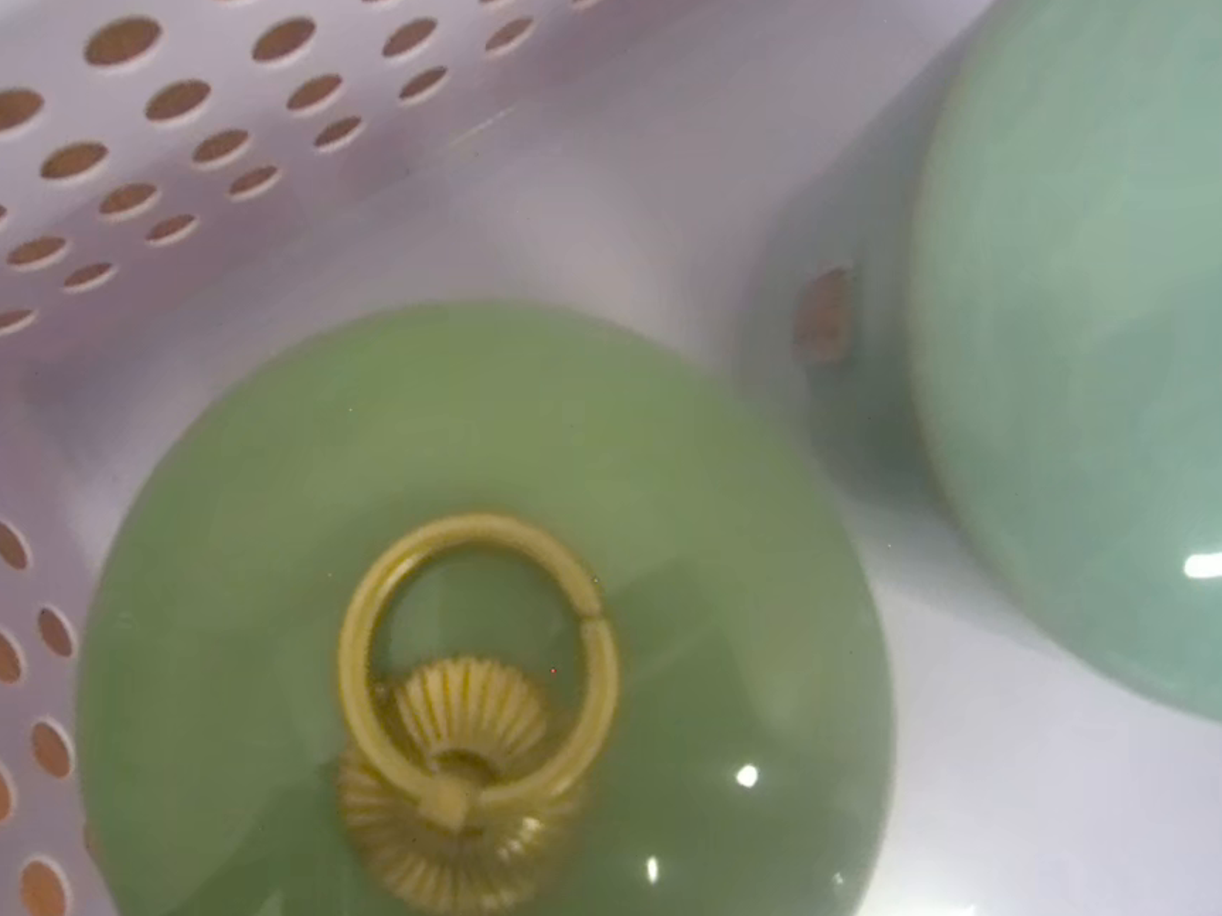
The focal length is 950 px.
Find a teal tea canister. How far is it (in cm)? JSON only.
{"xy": [487, 663], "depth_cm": 8.3}
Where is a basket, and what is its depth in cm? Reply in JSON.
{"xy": [487, 9], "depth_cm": 13.5}
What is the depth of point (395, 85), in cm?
14.2
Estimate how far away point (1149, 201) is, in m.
0.082
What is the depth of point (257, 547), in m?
0.087
